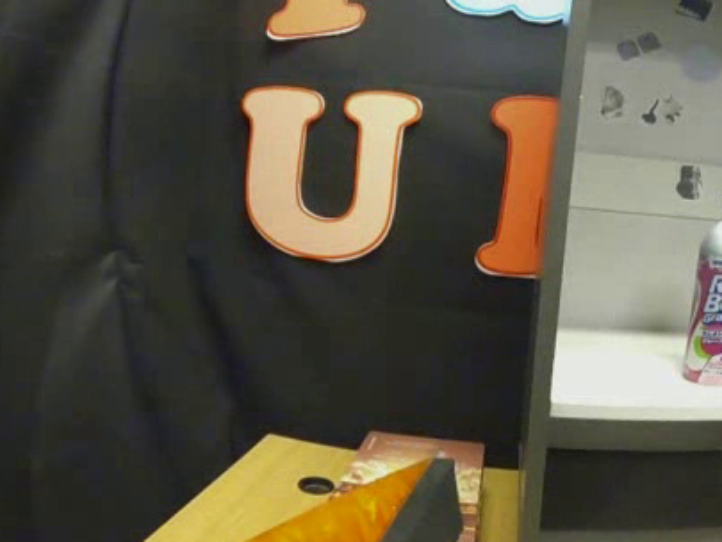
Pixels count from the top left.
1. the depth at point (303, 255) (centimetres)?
About 102.7 centimetres.
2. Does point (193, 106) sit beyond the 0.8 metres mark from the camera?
Yes.
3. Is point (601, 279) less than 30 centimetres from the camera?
No.
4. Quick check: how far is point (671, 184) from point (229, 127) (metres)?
About 0.768 metres.
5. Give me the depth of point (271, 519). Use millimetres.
About 807 millimetres.
